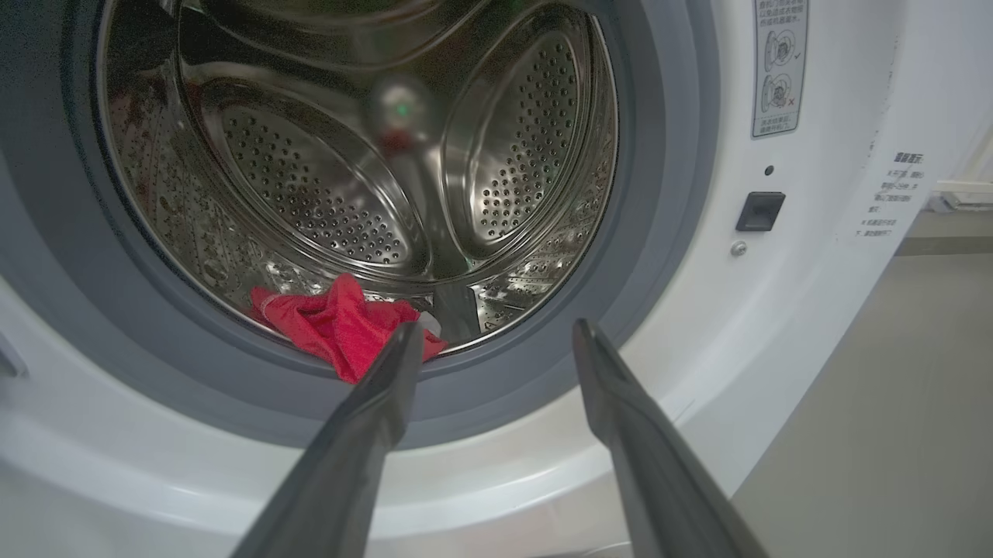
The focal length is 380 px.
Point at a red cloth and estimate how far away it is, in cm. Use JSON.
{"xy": [339, 326], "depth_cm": 26.2}
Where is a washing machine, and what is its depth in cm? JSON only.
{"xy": [646, 165], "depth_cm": 18.4}
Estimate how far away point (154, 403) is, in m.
0.20
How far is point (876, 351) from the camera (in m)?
0.77
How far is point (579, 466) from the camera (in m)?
0.28
